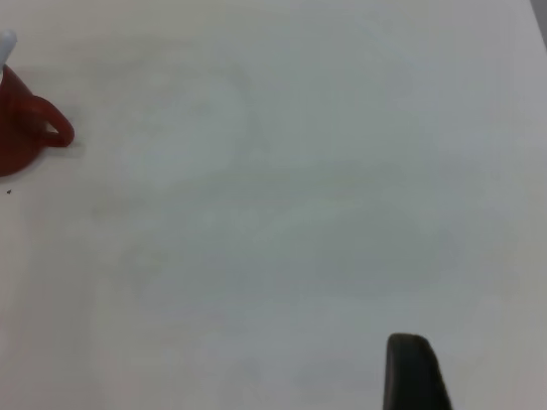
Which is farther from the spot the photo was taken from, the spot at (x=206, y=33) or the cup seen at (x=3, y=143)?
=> spot at (x=206, y=33)
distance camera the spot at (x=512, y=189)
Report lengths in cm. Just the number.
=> 53.7
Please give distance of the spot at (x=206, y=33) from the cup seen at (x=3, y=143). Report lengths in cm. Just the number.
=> 23.7
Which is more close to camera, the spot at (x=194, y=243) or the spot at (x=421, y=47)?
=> spot at (x=194, y=243)
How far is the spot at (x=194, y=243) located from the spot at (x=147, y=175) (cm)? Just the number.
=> 8.6
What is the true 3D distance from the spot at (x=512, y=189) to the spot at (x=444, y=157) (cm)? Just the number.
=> 6.4
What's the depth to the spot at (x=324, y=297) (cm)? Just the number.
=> 49.9
